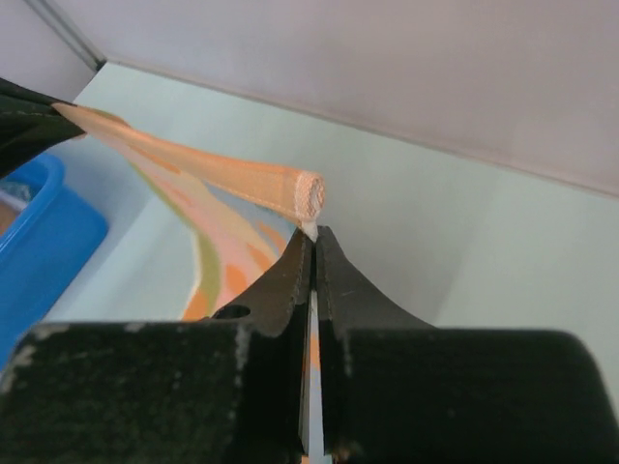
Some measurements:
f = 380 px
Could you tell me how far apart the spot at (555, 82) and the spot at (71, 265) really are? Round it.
About 59 cm.
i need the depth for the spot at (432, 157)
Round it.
About 48 cm.
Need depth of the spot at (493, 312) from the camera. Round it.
About 39 cm.
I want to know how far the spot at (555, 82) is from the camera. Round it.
About 31 cm.
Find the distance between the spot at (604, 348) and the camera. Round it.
About 35 cm.
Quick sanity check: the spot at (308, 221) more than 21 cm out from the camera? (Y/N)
N.
